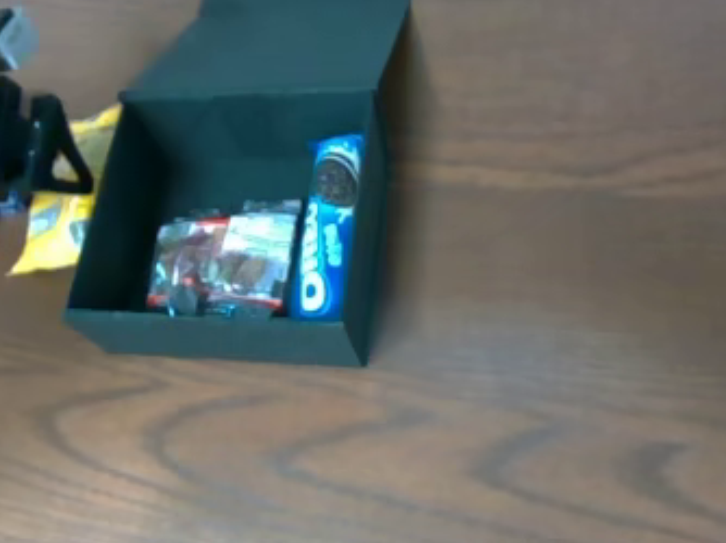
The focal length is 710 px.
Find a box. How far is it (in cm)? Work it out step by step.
Position in the image: (261, 83)
Edges: (112, 151), (386, 181)
Apparent span = sqrt((386 - 112)^2 + (181 - 151)^2) = 276 px
Real span: about 21.0 cm
Distance from the camera = focal length * real span / apparent span = 710 * 21.0 / 276 = 54.0 cm
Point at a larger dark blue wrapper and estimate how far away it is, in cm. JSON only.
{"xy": [324, 250], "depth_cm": 49.0}
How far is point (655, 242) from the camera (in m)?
0.49
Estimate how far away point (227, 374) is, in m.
0.52
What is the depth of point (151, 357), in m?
0.54
